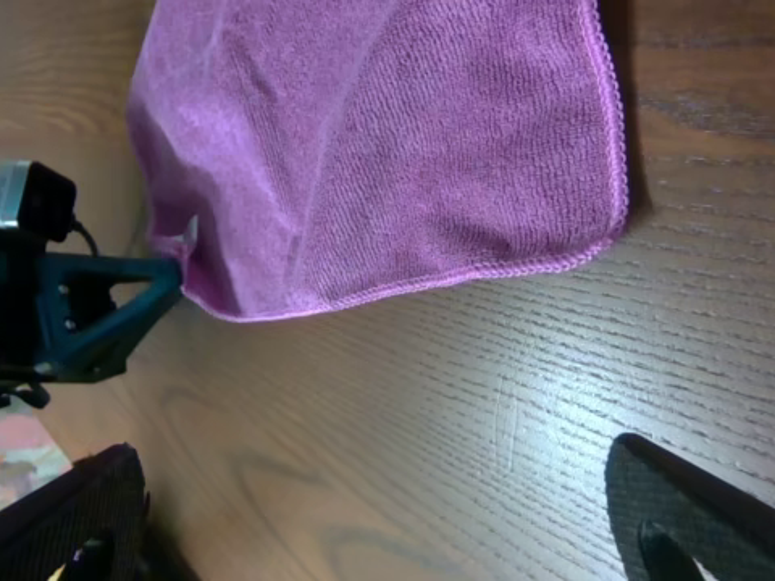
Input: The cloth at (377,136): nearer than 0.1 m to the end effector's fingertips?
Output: no
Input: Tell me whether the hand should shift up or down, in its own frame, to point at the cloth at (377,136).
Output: up
